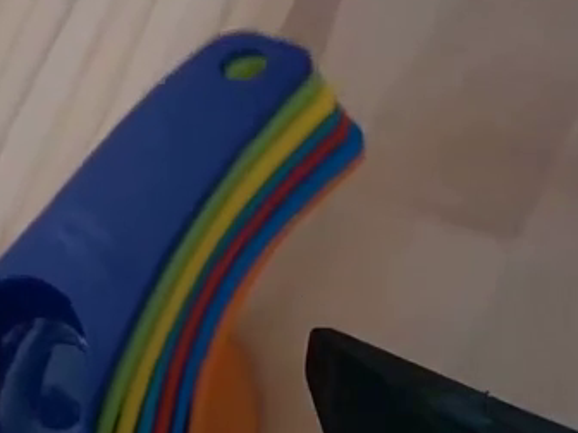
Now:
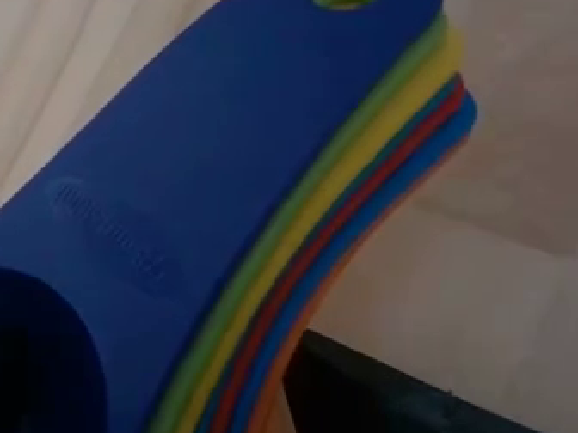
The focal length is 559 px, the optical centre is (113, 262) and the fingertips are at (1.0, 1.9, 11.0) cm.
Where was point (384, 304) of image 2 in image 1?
[367, 291]
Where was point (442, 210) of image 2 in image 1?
[408, 209]
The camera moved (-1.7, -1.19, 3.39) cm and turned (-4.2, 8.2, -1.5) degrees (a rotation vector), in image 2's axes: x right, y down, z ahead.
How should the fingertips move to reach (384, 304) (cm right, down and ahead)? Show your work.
In image 1: (367, 291)
Lens distortion: small
Corrected for the turn = (367, 291) rotated by (4.2, -8.2, 1.5) degrees = (275, 255)
Shift in x = 275 - 384 = -109 px
Pixels from centre = 275 - 113 = 162 px
Depth = (focal length * move right - pixels from centre * move ahead) / shift = (559 * (-1.7) - 162 * 3.39) / (-109) = (-950.3 - 549.18) / (-109) = -1499.48 / (-109) = 13.8 cm
Right of the camera = (x - centre x) * depth / focal length = (384 - 113) * 13.8 / 559 = 6.7 cm
Down from the camera = (y - centre y) * depth / focal length = (304 - 262) * 13.8 / 559 = 1.0 cm
From the fingertips = (right, down, depth) - fingertips = (6.7, 1.0, 13.8) - (1.0, 1.9, 11.0) = (5.7, -0.9, 2.8) cm
Between the fingers? no
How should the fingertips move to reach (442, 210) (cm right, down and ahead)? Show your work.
In image 1: (408, 209)
Lens distortion: small
Corrected for the turn = (408, 209) rotated by (4.2, -8.2, 1.5) degrees = (316, 178)
Shift in x = 316 - 442 = -126 px
Pixels from centre = 316 - 113 = 203 px
Depth = (focal length * move right - pixels from centre * move ahead) / shift = (559 * (-1.7) - 203 * 3.39) / (-126) = (-950.3 - 688.17) / (-126) = -1638.47 / (-126) = 13.0 cm
Right of the camera = (x - centre x) * depth / focal length = (442 - 113) * 13.0 / 559 = 7.7 cm
Down from the camera = (y - centre y) * depth / focal length = (210 - 262) * 13.0 / 559 = -1.2 cm
From the fingertips = (right, down, depth) - fingertips = (7.7, -1.2, 13.0) - (1.0, 1.9, 11.0) = (6.7, -3.1, 2.0) cm
Between the fingers? no
